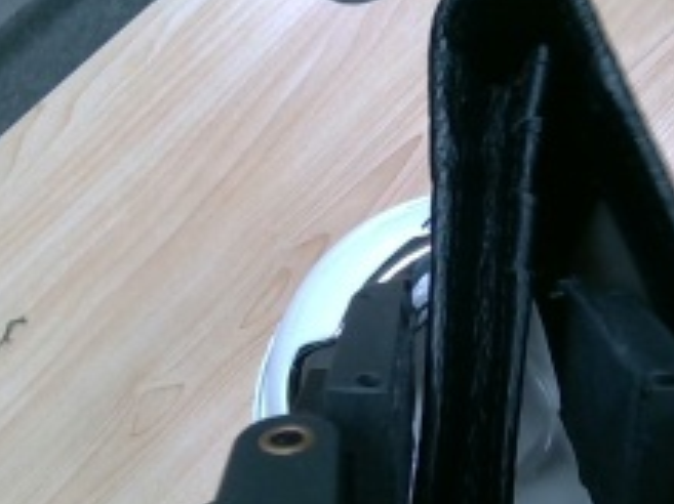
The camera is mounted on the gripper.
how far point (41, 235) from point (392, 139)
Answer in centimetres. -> 18.9 centimetres
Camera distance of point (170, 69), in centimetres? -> 39.5 centimetres
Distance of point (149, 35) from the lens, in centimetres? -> 40.8 centimetres
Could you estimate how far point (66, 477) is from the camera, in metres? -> 0.314 metres
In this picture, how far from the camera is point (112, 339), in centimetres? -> 33.6 centimetres
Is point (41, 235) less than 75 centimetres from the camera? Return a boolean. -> true
